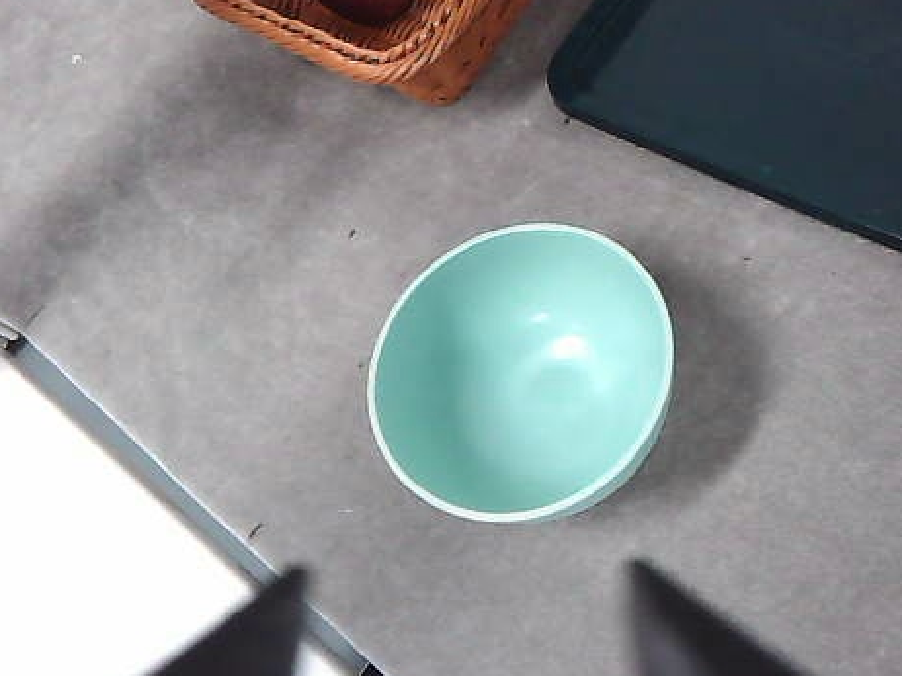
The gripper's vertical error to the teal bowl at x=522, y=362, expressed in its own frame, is 57 millimeters down.
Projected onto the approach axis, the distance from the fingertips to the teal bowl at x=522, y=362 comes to 248 millimeters.
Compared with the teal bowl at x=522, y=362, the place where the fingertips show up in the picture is lower.
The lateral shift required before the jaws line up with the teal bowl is 25 millimeters right.
